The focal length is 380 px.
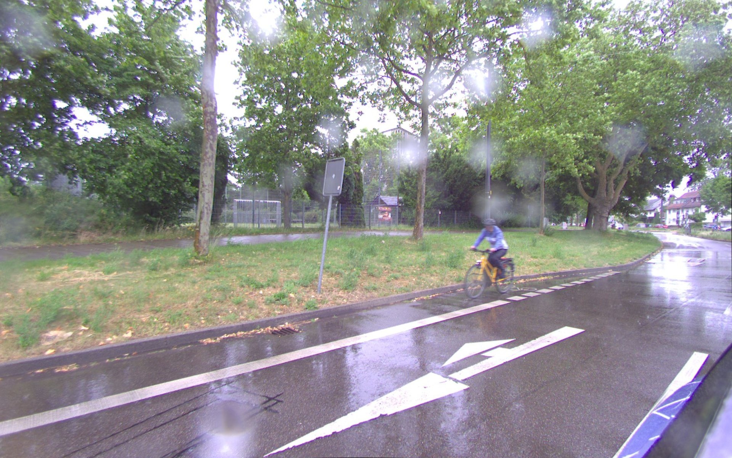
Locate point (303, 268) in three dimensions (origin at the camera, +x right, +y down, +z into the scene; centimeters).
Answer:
(-117, 86, 775)

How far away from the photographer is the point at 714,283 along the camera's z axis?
9704 mm

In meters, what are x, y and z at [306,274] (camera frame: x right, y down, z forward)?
(-1.10, 0.97, 7.67)

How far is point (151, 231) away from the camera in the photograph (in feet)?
48.8

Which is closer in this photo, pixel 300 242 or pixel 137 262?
pixel 137 262

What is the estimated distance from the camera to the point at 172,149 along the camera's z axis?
14.0 m

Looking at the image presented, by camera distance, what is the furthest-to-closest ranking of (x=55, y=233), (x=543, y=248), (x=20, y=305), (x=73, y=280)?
(x=543, y=248)
(x=55, y=233)
(x=73, y=280)
(x=20, y=305)

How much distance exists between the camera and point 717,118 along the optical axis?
21858 mm

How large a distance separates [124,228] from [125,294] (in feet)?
30.1

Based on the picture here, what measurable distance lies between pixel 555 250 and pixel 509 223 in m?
28.5

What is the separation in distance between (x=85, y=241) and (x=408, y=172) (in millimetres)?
22223

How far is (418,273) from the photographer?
9352mm

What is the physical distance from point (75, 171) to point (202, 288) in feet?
34.9

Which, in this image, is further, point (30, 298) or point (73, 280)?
point (73, 280)

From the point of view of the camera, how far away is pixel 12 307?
473 centimetres

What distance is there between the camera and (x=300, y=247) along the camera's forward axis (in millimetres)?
11251

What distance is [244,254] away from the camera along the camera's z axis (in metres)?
9.46

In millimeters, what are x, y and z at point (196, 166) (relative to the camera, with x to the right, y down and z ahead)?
(-6514, -2205, 14962)

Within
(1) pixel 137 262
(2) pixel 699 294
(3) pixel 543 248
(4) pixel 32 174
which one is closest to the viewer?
(1) pixel 137 262

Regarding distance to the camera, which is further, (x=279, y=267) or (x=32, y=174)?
(x=32, y=174)

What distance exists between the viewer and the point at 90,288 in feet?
19.4

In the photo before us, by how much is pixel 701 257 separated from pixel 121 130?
24829 millimetres

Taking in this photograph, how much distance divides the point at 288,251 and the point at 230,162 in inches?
381
